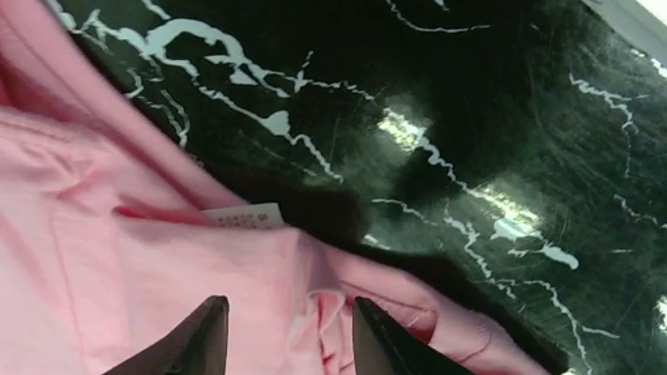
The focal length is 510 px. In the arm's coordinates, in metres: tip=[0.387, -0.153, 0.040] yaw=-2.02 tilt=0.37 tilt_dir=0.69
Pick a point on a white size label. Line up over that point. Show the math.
White size label: pixel (265, 214)
Where the gripper would land: (297, 287)
Offset right in the image ~ -0.016 m
Offset up in the image ~ 0.013 m
Image right, in the arm's axes = (cos(yaw), sin(yaw)) = (cos(-2.02), sin(-2.02)) = (-0.434, -0.901)
Image up, in the arm's axes = (-sin(yaw), cos(yaw)) = (0.901, -0.434)
Move = offset right * image right + offset up * image up = -0.016 * (-0.434, -0.901) + 0.013 * (0.901, -0.434) = (0.019, 0.009) m
Target = tip + move = (0.387, -0.153) + (0.019, 0.009) = (0.406, -0.144) m
Distance to move = sqrt(0.019**2 + 0.009**2) = 0.021 m
Lined up before the move (within 0.02 m)? 0.021 >= 0.02, so no
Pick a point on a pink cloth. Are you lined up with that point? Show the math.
Pink cloth: pixel (76, 247)
Where the gripper would land: (297, 287)
Offset right in the image ~ -0.097 m
Offset up in the image ~ -0.021 m (measured parallel to the ground, though from here the point appears above the landing spot)
Image right, in the arm's axes = (cos(yaw), sin(yaw)) = (cos(-2.02), sin(-2.02)) = (-0.434, -0.901)
Image up, in the arm's axes = (-sin(yaw), cos(yaw)) = (0.901, -0.434)
Move = offset right * image right + offset up * image up = -0.097 * (-0.434, -0.901) + (-0.021) * (0.901, -0.434) = (0.023, 0.097) m
Target = tip + move = (0.387, -0.153) + (0.023, 0.097) = (0.410, -0.056) m
Distance to move = sqrt(0.023**2 + 0.097**2) = 0.100 m
Lined up (within 0.02 m)? 0.100 >= 0.02, so no
